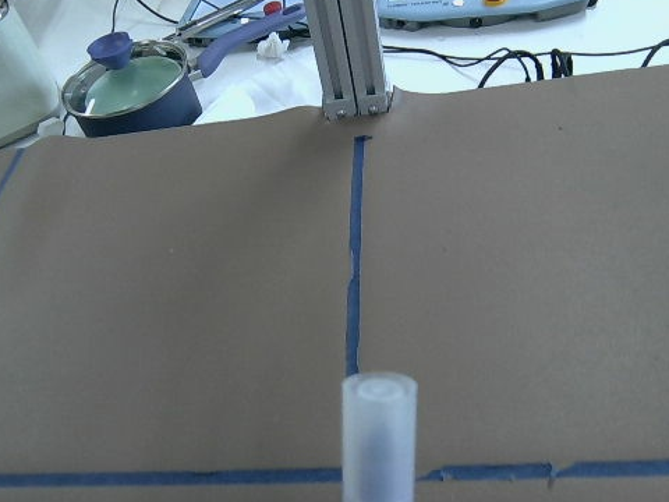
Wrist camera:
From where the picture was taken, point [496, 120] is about 62.3 cm away.
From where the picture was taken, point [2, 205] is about 68.3 cm away.
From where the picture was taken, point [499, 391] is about 43.3 cm away.
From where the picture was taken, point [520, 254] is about 50.8 cm away.
